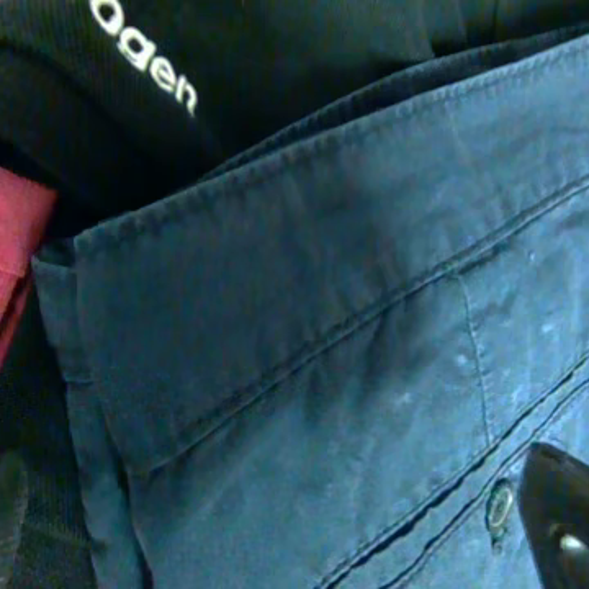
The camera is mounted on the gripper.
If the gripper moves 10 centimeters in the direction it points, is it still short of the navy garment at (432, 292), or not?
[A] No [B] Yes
[A] No
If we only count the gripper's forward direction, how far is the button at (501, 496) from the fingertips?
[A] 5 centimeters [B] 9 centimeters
[A] 5 centimeters
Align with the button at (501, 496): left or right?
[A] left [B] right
[B] right
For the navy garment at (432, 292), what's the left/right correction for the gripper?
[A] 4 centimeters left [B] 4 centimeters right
[B] 4 centimeters right
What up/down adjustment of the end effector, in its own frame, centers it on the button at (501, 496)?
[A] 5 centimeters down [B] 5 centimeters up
[A] 5 centimeters down
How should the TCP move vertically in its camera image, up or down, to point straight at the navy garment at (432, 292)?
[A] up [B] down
[A] up
